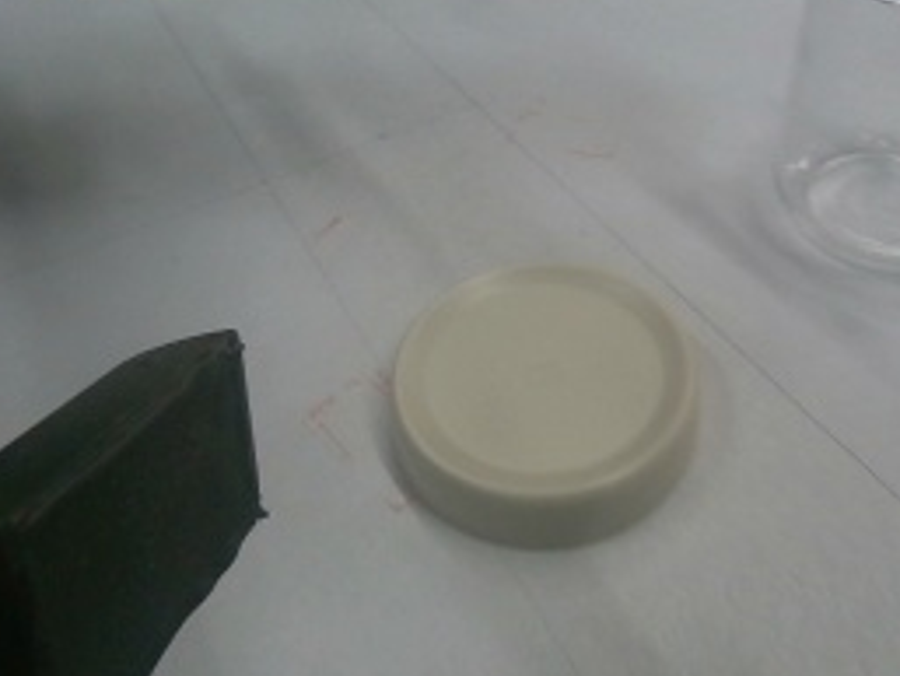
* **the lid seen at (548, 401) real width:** 7.9 centimetres
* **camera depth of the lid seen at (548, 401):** 20.2 centimetres
